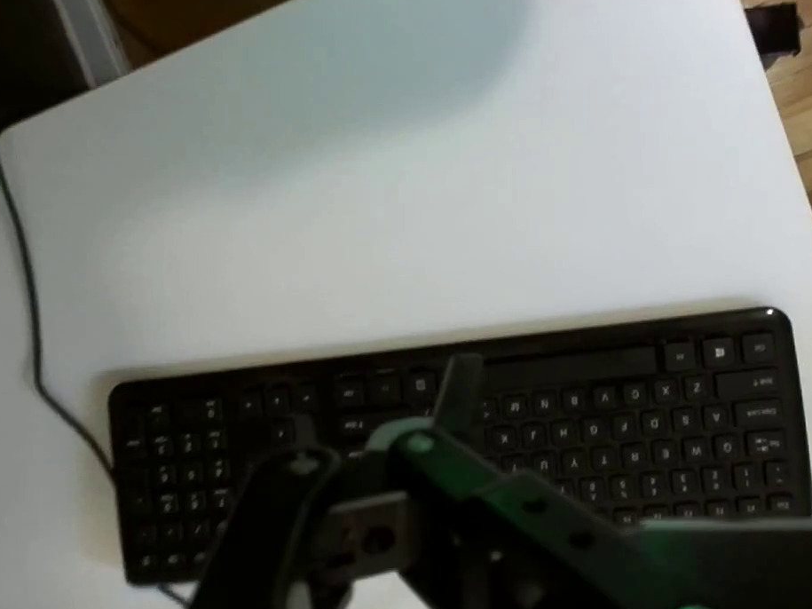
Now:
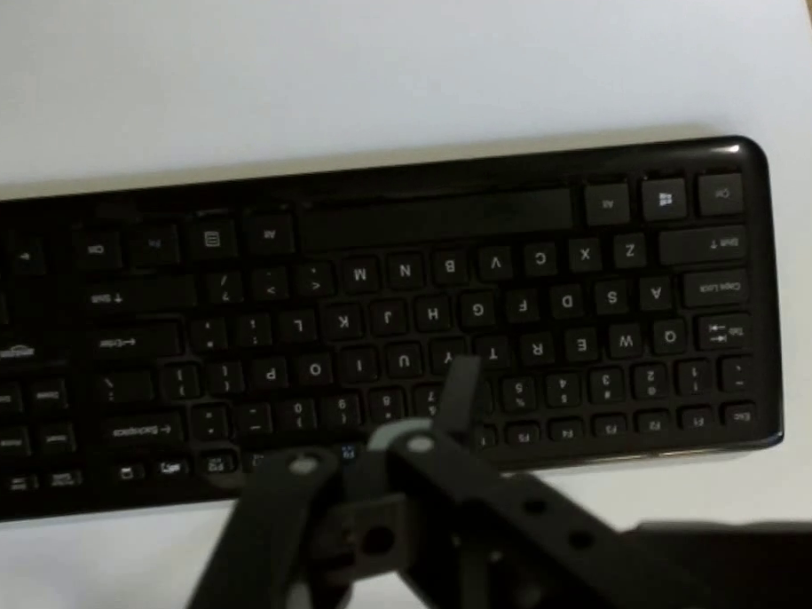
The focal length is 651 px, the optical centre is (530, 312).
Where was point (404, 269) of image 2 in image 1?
[543, 402]
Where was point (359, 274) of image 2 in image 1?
[514, 407]
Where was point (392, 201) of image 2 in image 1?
[534, 358]
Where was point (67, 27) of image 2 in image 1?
[330, 253]
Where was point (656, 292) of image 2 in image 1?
[716, 416]
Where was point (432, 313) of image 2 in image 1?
[563, 432]
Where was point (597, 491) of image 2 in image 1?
hidden
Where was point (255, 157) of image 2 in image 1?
[443, 329]
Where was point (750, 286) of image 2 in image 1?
[783, 410]
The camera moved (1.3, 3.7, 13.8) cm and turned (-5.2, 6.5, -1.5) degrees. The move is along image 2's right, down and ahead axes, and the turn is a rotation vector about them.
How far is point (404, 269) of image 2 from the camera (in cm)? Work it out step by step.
Same point in image 1: (543, 402)
Lens distortion: small
Corrected for the turn = (543, 402) rotated by (5.2, -6.5, 1.5) degrees = (468, 342)
Parallax in y = 342 - 269 = 73 px
Pixels from centre = 342 - 312 = 30 px
Depth = (focal length * move down - pixels from centre * move ahead) / parallax = (651 * 3.7 - 30 * 13.8) / 73 = (2408.7 - 414) / 73 = 1994.7 / 73 = 27.3 cm
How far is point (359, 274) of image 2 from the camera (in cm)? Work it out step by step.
Same point in image 1: (514, 407)
Lens distortion: small
Corrected for the turn = (514, 407) rotated by (5.2, -6.5, 1.5) degrees = (438, 346)
Parallax in x = 438 - 359 = 79 px
Pixels from centre = 438 - 530 = -92 px
Depth = (focal length * move right - pixels from centre * move ahead) / parallax = (651 * 1.3 - (-92) * 13.8) / 79 = (846.3 - (-1269.6)) / 79 = 2115.9 / 79 = 26.8 cm
